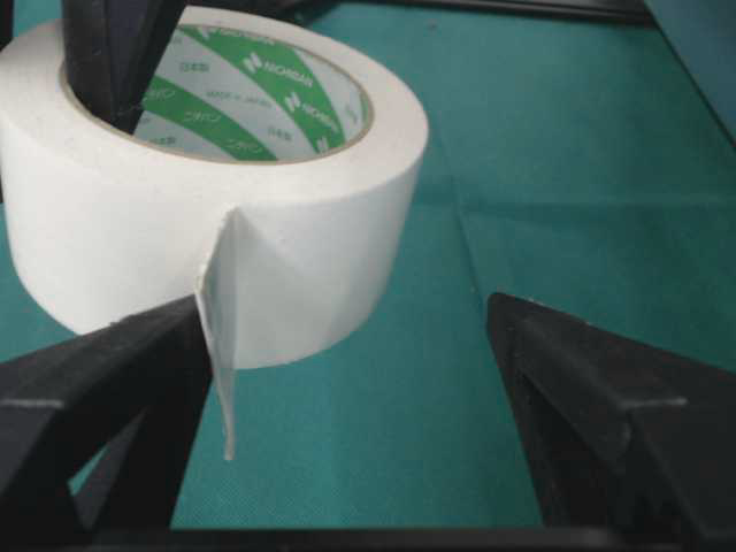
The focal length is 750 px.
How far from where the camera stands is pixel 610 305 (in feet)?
1.354

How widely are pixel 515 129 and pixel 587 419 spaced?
45.7 centimetres

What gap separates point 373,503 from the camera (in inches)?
12.23

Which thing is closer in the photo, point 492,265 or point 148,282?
point 148,282

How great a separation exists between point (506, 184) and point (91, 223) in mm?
394

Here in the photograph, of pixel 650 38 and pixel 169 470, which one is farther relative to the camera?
pixel 650 38

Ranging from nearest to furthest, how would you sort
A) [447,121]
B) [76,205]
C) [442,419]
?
[76,205], [442,419], [447,121]

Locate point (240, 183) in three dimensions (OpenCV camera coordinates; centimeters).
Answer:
(-1.8, -1.5, 11.1)

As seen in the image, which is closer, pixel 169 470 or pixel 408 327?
pixel 169 470

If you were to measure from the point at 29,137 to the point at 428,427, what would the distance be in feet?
0.851

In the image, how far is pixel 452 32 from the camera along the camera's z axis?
613 millimetres

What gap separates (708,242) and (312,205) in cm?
41.5

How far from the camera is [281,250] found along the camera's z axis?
116mm

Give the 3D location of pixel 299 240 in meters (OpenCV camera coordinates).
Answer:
(-0.010, -0.007, 0.116)

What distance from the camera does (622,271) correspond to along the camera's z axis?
0.434 m

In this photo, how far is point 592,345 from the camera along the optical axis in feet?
0.334

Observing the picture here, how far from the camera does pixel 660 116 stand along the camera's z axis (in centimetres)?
56.3

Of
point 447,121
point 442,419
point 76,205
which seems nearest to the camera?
point 76,205

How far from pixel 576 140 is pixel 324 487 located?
0.327m

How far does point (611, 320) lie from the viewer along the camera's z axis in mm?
405

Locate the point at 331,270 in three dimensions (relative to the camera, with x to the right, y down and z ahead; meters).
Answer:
(-0.005, -0.003, 0.124)

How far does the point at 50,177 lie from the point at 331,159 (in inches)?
1.68

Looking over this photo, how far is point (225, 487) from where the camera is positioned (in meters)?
0.308
